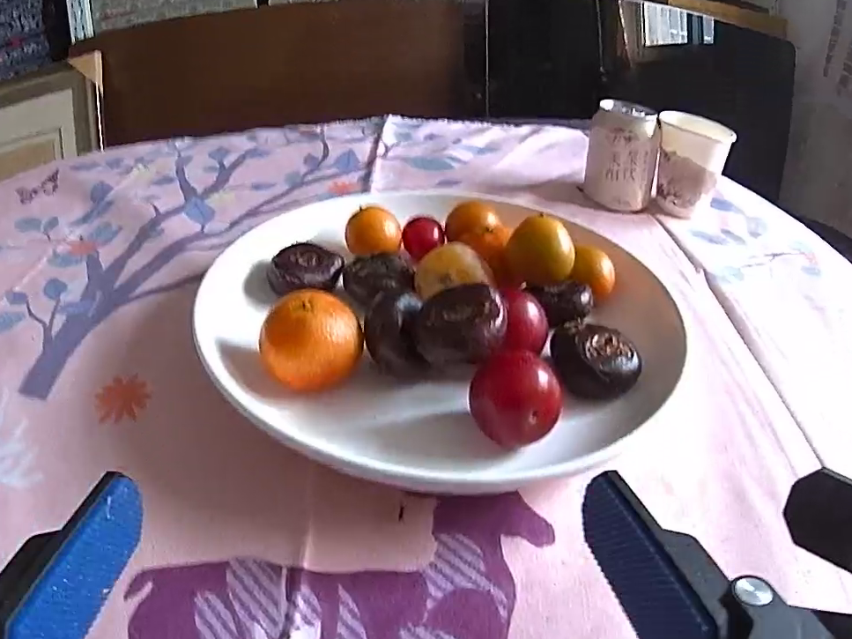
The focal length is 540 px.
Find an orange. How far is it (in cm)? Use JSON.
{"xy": [312, 337], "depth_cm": 22.9}
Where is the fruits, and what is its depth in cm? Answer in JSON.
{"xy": [448, 301], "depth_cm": 22.9}
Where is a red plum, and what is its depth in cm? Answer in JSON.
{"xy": [516, 398], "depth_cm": 20.4}
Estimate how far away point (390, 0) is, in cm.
103.0
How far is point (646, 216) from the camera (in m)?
0.428
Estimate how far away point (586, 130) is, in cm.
63.0
